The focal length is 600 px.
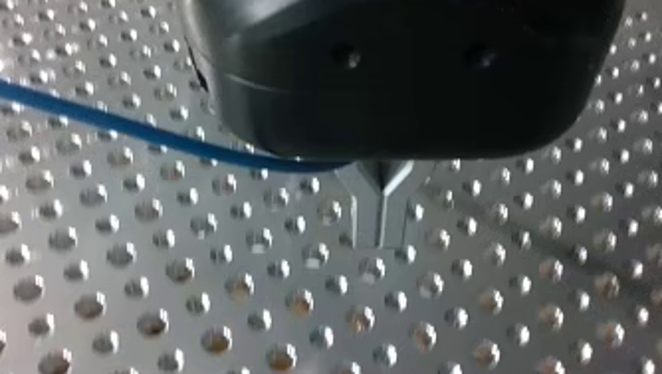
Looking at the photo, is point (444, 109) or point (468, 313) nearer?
point (444, 109)

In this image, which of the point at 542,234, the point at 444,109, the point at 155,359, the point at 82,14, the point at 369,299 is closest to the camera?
the point at 444,109

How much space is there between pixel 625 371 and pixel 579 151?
9.8cm

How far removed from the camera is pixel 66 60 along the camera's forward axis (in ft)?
0.84

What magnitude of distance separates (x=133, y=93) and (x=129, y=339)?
110 millimetres

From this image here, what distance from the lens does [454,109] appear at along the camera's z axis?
0.294 feet

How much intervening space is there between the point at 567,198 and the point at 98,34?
21.1cm

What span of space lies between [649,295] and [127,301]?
17.4 cm

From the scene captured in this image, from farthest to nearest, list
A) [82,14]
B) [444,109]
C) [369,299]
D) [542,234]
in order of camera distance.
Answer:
[82,14] > [542,234] > [369,299] > [444,109]

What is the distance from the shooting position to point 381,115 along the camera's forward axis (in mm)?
90

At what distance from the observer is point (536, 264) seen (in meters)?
0.21

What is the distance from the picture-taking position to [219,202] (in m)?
0.21

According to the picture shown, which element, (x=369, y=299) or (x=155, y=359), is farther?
(x=369, y=299)

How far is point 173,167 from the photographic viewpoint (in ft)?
0.73

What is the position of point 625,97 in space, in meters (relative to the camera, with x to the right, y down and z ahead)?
(0.137, -0.041, 0.282)

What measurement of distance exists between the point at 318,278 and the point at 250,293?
0.075ft

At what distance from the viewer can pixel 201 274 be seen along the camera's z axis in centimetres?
19.5

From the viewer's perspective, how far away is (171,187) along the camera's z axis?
0.22 meters

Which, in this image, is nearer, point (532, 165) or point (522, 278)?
point (522, 278)

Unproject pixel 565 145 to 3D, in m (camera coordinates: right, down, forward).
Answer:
(0.099, -0.018, 0.255)

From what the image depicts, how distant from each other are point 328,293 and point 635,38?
22.9 centimetres

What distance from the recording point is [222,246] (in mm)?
204

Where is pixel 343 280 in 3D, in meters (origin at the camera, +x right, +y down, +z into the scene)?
(0.004, 0.031, 0.199)
